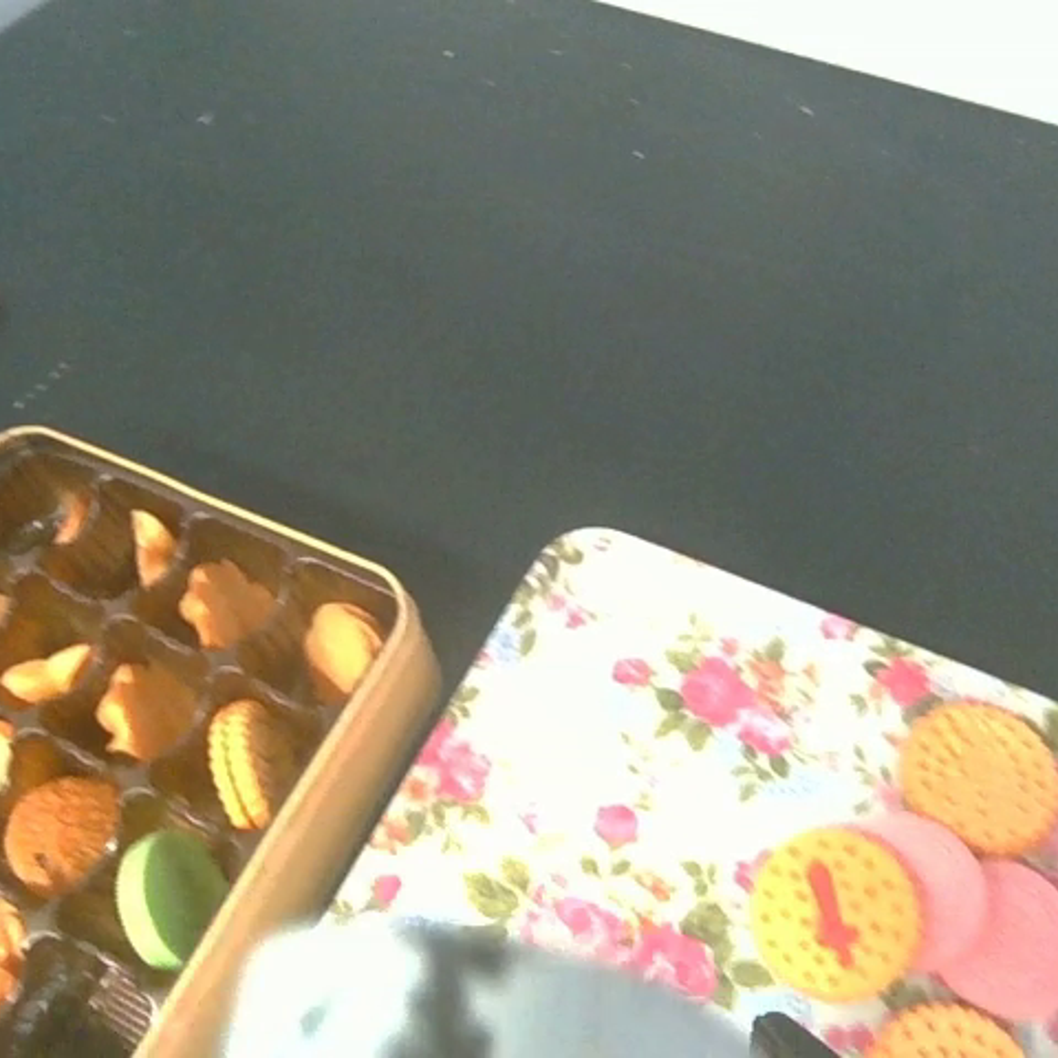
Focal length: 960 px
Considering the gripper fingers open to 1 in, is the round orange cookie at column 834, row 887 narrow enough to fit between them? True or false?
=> false
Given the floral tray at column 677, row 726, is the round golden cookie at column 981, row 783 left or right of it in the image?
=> right
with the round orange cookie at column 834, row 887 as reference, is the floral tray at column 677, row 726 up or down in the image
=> up
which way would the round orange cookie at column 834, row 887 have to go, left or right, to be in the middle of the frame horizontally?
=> left
